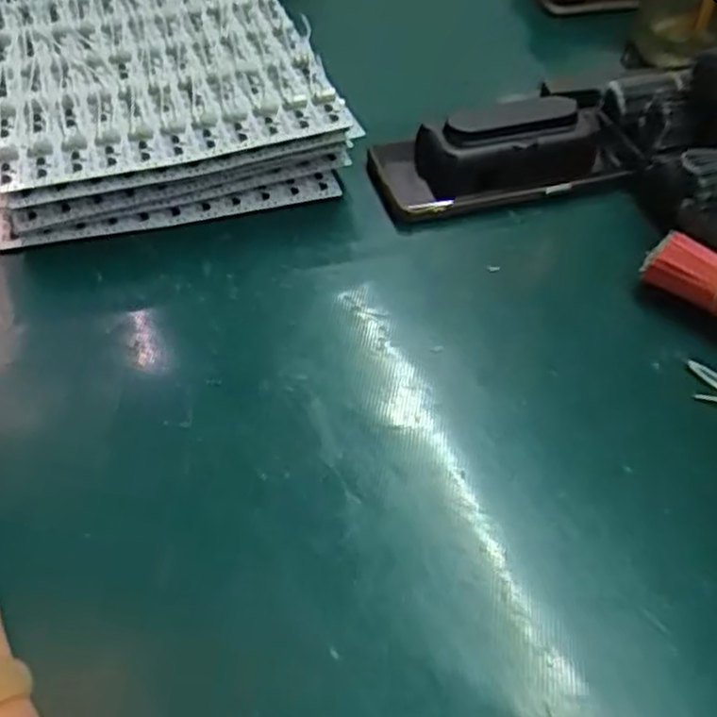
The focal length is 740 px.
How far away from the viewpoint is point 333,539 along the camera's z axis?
0.299m

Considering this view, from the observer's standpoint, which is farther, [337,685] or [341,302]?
[341,302]

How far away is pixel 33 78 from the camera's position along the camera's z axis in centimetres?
46.2

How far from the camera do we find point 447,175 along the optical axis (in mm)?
445

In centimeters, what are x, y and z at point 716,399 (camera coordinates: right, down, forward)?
(16.6, 1.9, 34.4)

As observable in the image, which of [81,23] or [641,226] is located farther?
[81,23]

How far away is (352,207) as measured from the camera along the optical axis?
0.446 metres

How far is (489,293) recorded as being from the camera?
0.388 m

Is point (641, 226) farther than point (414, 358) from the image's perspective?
Yes

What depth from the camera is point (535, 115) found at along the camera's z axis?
1.443ft

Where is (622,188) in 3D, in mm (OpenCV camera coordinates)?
(159, -103, 448)

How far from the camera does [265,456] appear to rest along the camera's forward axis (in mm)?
327

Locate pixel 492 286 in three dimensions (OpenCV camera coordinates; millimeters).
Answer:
(71, -38, 394)

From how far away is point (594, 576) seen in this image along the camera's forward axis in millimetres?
291

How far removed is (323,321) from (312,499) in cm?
10.4

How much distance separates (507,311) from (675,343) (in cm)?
8.5

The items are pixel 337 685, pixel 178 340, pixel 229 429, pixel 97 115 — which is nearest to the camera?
pixel 337 685

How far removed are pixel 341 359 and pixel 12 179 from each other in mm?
199

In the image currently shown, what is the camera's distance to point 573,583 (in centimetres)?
29.1

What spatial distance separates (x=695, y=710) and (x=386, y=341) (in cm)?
20.1

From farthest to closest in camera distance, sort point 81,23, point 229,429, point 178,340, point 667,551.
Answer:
point 81,23 > point 178,340 > point 229,429 > point 667,551

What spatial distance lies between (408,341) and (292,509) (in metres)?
0.108

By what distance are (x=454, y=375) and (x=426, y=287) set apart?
67mm
